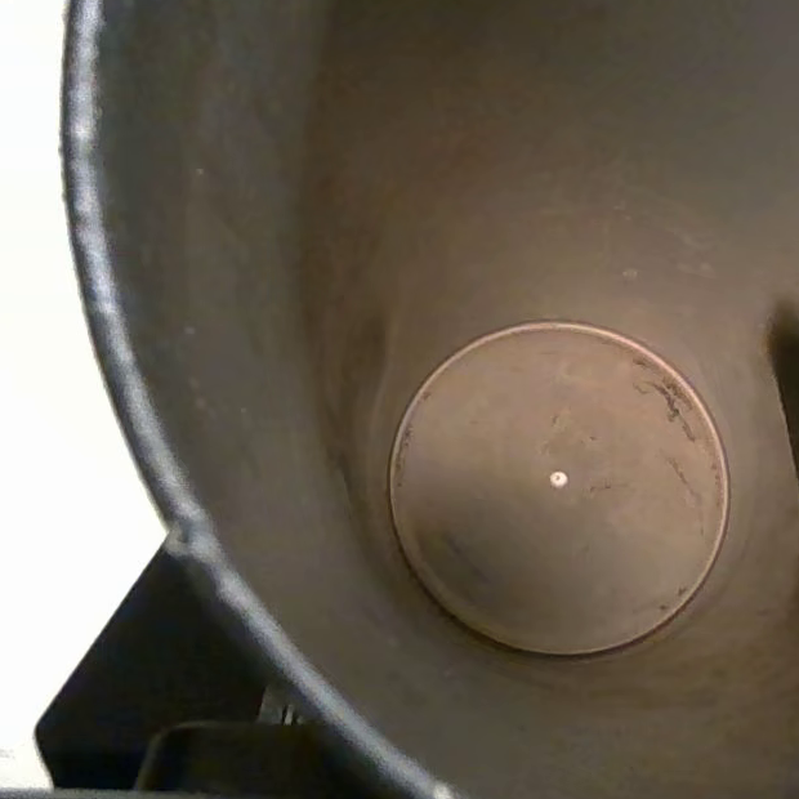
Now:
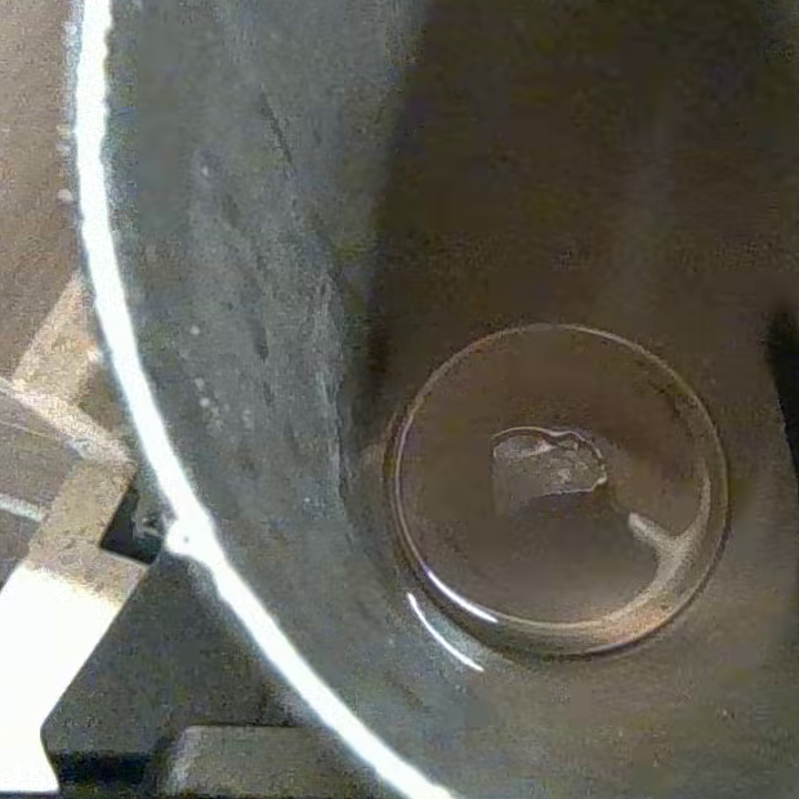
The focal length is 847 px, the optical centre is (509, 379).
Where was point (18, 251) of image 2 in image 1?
out of view
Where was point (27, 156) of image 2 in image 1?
out of view
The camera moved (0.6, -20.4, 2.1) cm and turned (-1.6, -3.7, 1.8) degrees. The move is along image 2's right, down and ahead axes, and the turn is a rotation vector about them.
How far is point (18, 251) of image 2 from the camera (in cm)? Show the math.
Same point in image 1: out of view, so can't triangulate
Depth ≈ 20.4 cm
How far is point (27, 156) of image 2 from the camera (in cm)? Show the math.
Same point in image 1: out of view, so can't triangulate
Depth ≈ 19.9 cm
